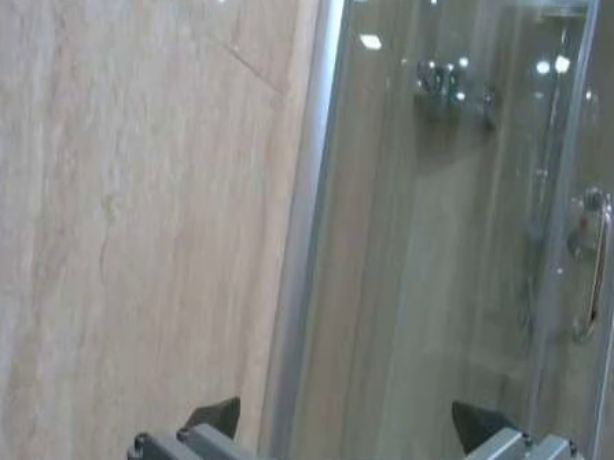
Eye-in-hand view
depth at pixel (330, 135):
0.741 meters
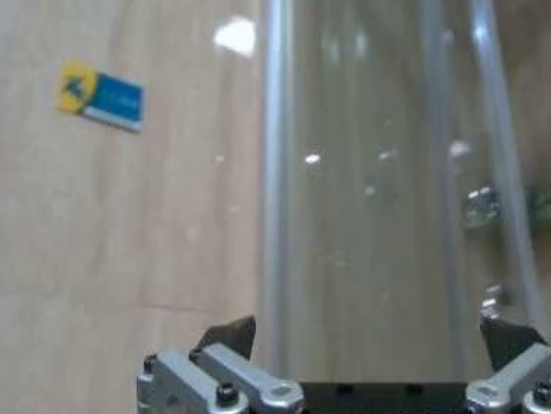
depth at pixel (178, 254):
0.798 meters
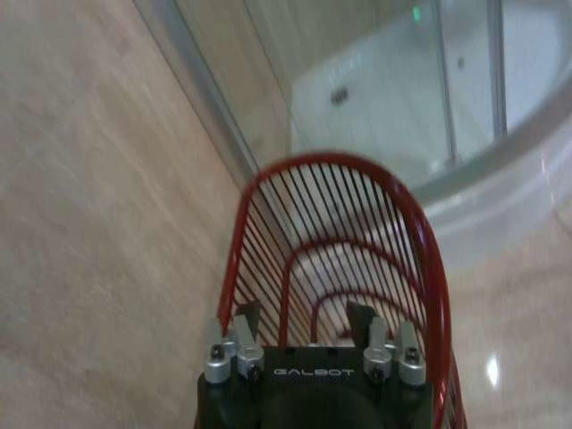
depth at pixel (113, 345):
0.258 meters
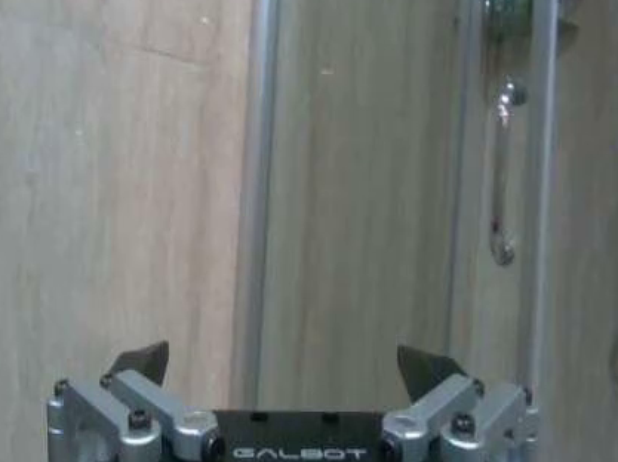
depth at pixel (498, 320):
0.577 meters
